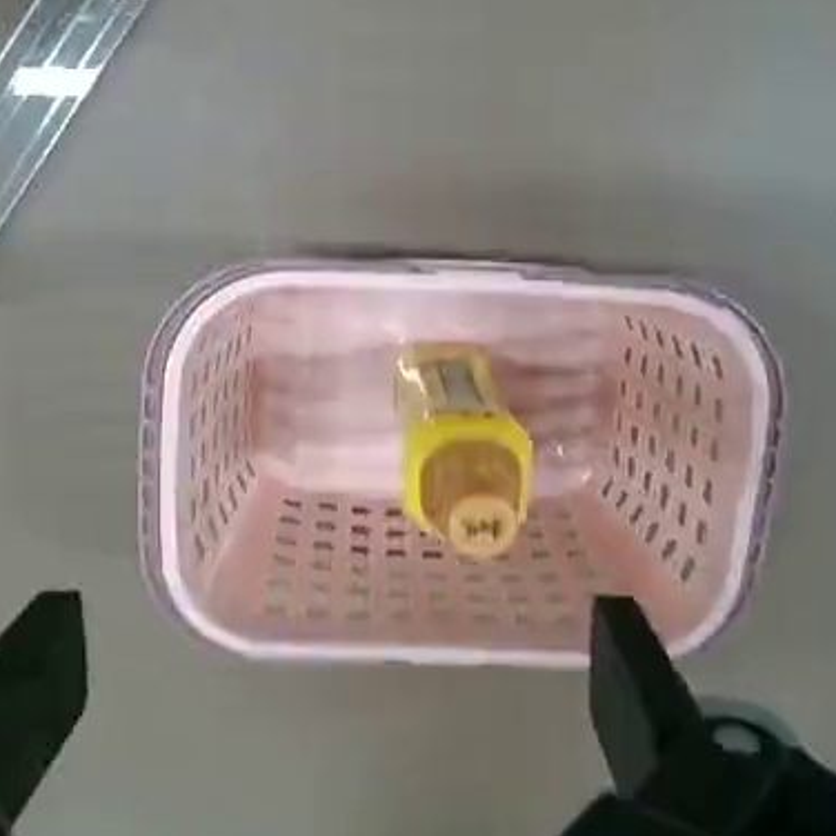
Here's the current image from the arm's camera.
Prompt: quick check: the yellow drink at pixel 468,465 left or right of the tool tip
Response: right

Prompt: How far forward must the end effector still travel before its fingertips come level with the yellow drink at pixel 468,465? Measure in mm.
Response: 230 millimetres

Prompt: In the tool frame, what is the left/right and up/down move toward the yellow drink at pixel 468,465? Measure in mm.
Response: right 40 millimetres, then down 41 millimetres

